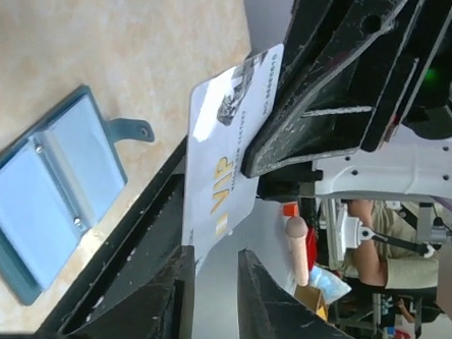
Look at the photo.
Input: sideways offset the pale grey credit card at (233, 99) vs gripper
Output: right 0.7 cm
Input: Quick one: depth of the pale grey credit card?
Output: roughly 15.2 cm
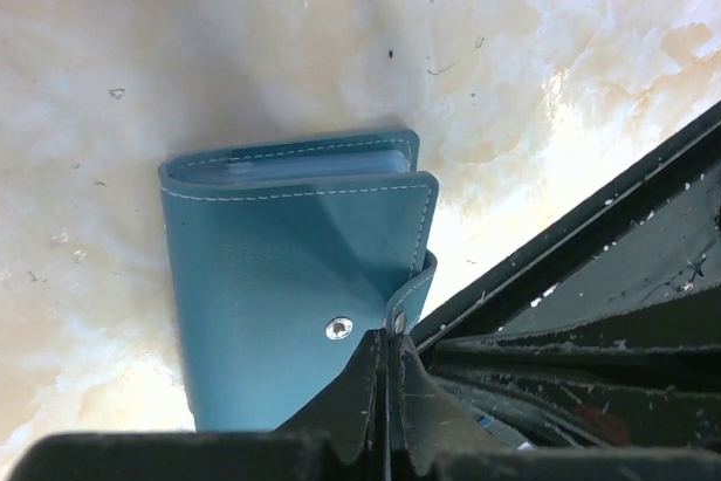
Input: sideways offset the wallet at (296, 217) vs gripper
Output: left 2.3 cm
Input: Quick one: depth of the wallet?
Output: roughly 12.8 cm
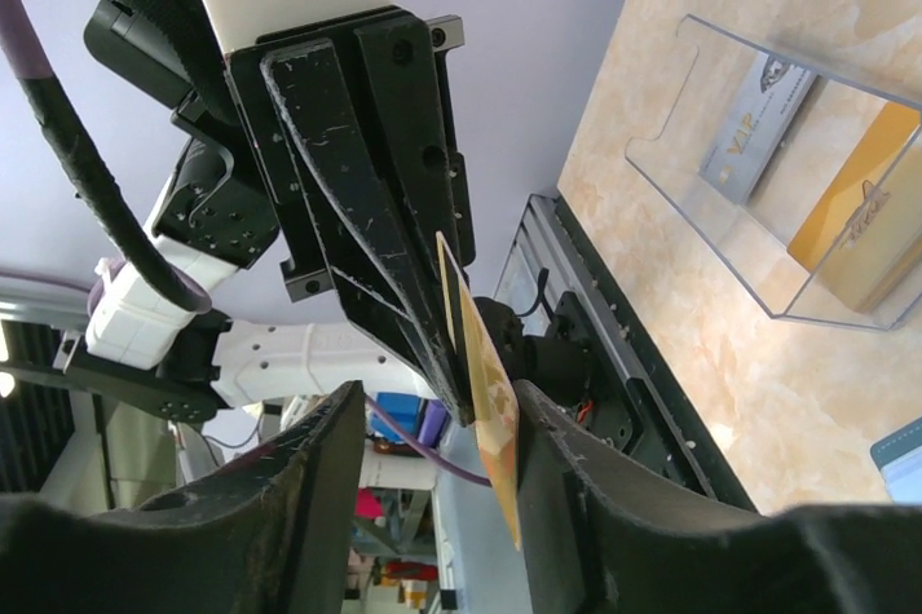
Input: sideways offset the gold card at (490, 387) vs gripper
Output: right 1.3 cm
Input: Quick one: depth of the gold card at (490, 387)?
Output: roughly 13.6 cm
